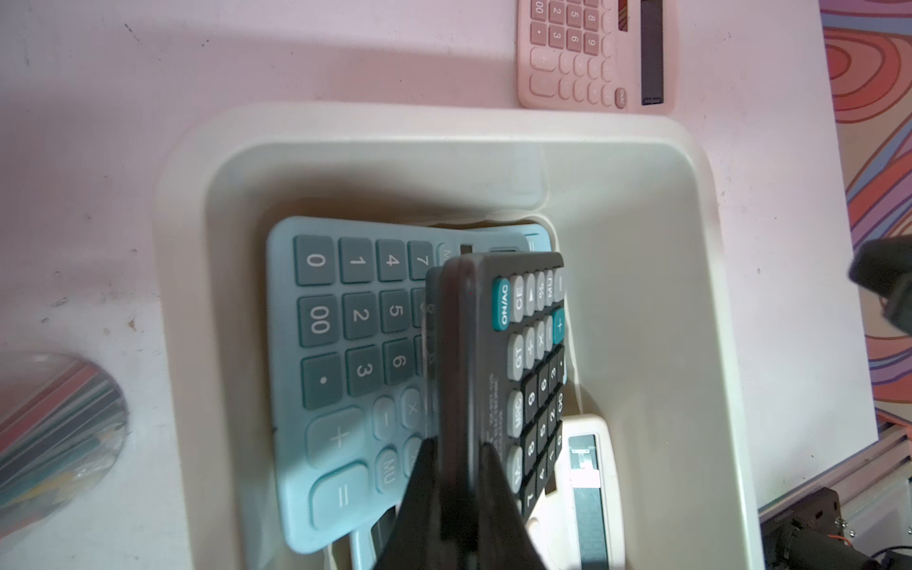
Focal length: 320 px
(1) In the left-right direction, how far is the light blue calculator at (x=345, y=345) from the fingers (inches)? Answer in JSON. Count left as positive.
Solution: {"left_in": 1.7}
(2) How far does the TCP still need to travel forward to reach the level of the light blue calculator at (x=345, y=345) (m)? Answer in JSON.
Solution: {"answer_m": 0.038}
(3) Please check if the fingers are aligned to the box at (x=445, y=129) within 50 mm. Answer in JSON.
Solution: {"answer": false}
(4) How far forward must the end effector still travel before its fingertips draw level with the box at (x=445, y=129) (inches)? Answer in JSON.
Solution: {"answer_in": 2.1}
